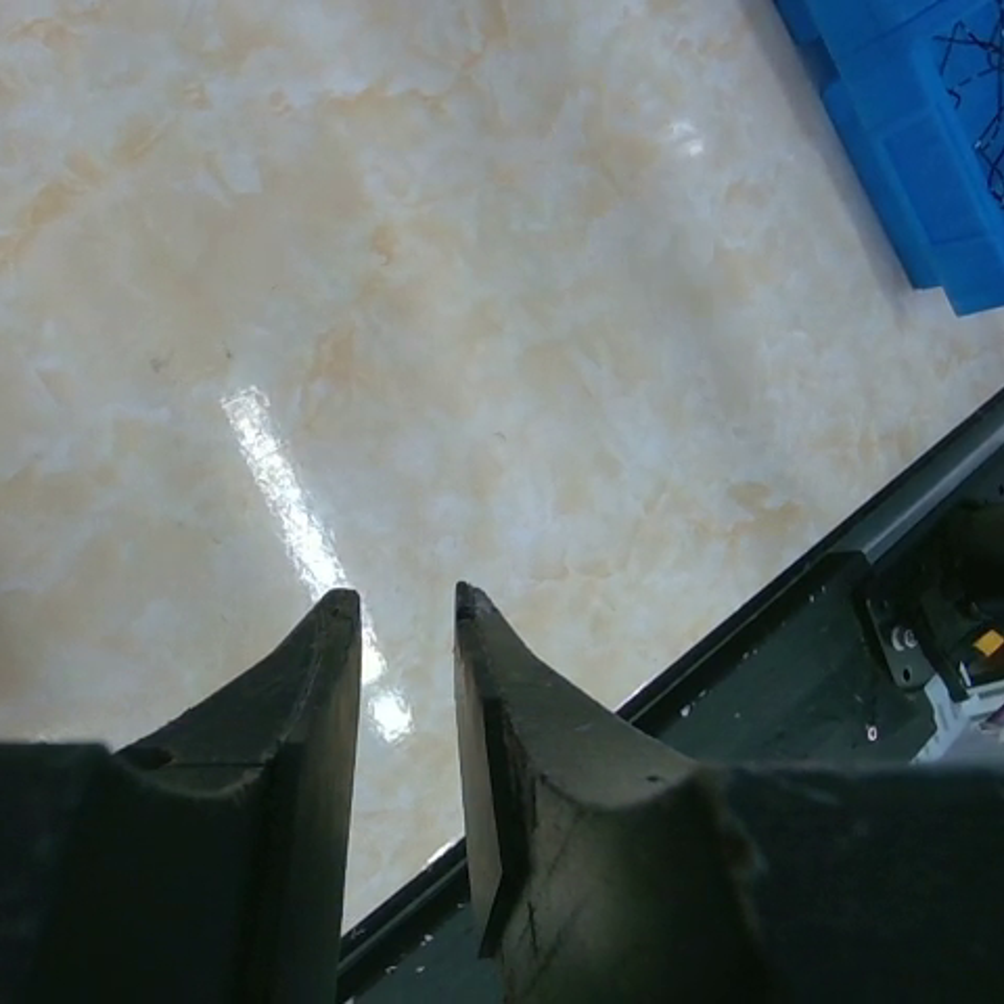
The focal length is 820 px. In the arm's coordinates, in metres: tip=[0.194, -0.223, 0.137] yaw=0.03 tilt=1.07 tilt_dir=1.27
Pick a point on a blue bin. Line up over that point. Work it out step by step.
Blue bin: at (936, 88)
Going straight down, the gripper lands at: (212, 601)
Gap right in the image ≈ 0.320 m
Gap up in the image ≈ 0.237 m
Image right, in the arm's axes = (cos(yaw), sin(yaw)) = (cos(0.03), sin(0.03)) = (1.000, 0.030)
Image up, in the arm's axes = (-sin(yaw), cos(yaw)) = (-0.030, 1.000)
Move = gap right * image right + gap up * image up = 0.320 * (1.000, 0.030) + 0.237 * (-0.030, 1.000) = (0.313, 0.247) m
Goal = tip + move = (0.194, -0.223) + (0.313, 0.247) = (0.507, 0.024) m
Length of the move = sqrt(0.313^2 + 0.247^2) = 0.399 m
Lined up before moving (within 0.02 m)? 0.399 >= 0.02, so no
